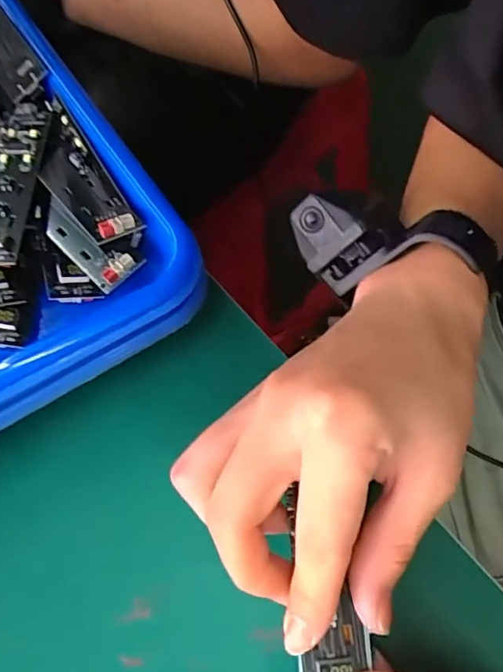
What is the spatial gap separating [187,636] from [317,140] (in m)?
0.572

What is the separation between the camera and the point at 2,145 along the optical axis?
0.277m

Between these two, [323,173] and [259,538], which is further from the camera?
[323,173]

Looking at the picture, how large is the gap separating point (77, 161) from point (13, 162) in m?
0.029

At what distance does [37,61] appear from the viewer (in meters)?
0.292

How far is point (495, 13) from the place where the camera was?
24.6 cm

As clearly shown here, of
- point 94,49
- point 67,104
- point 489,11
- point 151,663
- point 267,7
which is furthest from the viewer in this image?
point 94,49

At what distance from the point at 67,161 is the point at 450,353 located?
7.91 inches

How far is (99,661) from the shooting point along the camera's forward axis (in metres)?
0.220

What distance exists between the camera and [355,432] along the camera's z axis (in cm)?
16.2

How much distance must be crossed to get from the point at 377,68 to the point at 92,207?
0.829ft

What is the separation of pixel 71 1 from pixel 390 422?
1.213ft

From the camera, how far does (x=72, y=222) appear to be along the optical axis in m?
0.258

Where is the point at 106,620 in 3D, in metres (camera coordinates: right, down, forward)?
(-0.061, 0.121, 0.226)

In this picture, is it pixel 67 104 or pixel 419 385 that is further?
pixel 67 104

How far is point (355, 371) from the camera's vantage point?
0.565ft

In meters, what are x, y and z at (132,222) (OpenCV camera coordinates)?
(-0.051, -0.048, 0.246)

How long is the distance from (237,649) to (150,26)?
39.2cm

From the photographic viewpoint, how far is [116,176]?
26.5 centimetres

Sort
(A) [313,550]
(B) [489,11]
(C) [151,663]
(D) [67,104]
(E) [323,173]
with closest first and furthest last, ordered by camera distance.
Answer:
(A) [313,550] → (C) [151,663] → (B) [489,11] → (D) [67,104] → (E) [323,173]

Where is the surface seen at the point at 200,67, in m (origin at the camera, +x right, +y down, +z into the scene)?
(-0.036, -0.198, 0.424)

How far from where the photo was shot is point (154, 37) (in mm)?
406
